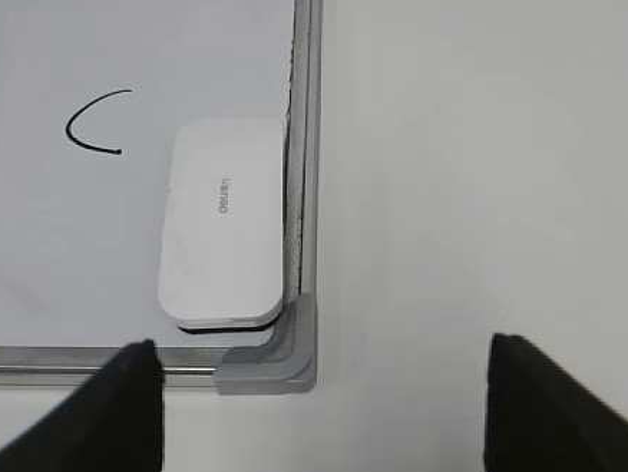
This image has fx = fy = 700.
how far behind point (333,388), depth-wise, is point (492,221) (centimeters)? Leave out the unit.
5.3
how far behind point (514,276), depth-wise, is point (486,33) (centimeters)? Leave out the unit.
11.5
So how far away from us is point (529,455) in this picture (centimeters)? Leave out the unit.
9.7
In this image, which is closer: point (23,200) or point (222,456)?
point (222,456)
